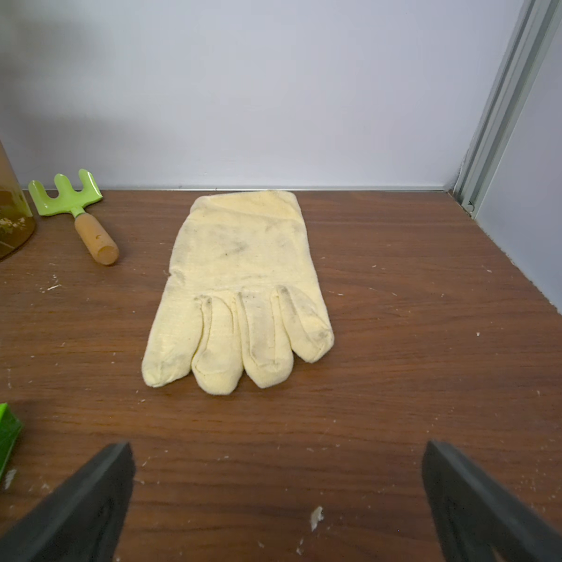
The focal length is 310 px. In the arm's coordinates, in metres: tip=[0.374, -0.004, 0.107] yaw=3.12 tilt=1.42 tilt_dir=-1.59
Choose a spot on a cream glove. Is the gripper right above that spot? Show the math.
Cream glove: pixel (239, 292)
Going straight down, the gripper lands: below the image
Gap right in the image ≈ -0.029 m
Gap up in the image ≈ 0.168 m
Image right, in the arm's axes = (cos(yaw), sin(yaw)) = (cos(3.12), sin(3.12)) = (-1.000, 0.022)
Image up, in the arm's axes = (-sin(yaw), cos(yaw)) = (-0.022, -1.000)
Move = gap right * image right + gap up * image up = -0.029 * (-1.000, 0.022) + 0.168 * (-0.022, -1.000) = (0.025, -0.169) m
New position = tip + move = (0.374, -0.004) + (0.025, -0.169) = (0.399, -0.173) m
Length of the move = sqrt(0.025^2 + (-0.169)^2) = 0.171 m
Lined up (within 0.02 m)? 0.171 >= 0.02, so no
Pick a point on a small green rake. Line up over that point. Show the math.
Small green rake: pixel (78, 215)
Going straight down, the gripper lands: below the image
Gap right in the image ≈ -0.231 m
Gap up in the image ≈ 0.300 m
Image right, in the arm's axes = (cos(yaw), sin(yaw)) = (cos(3.12), sin(3.12)) = (-1.000, 0.022)
Image up, in the arm's axes = (-sin(yaw), cos(yaw)) = (-0.022, -1.000)
Move = gap right * image right + gap up * image up = -0.231 * (-1.000, 0.022) + 0.300 * (-0.022, -1.000) = (0.224, -0.305) m
New position = tip + move = (0.374, -0.004) + (0.224, -0.305) = (0.598, -0.309) m
Length of the move = sqrt(0.224^2 + (-0.305)^2) = 0.378 m
Lined up before the move (within 0.02 m)? 0.378 >= 0.02, so no
